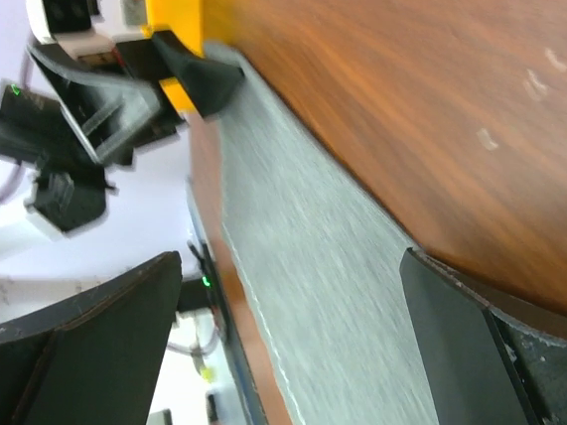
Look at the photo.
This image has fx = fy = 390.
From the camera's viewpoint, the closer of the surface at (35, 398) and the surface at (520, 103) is the surface at (35, 398).
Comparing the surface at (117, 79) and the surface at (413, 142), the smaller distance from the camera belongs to the surface at (413, 142).
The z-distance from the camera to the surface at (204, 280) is 660 mm.
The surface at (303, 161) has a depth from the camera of 233 mm.
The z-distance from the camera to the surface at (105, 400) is 92 mm.
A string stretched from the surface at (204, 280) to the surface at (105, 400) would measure 580 mm.
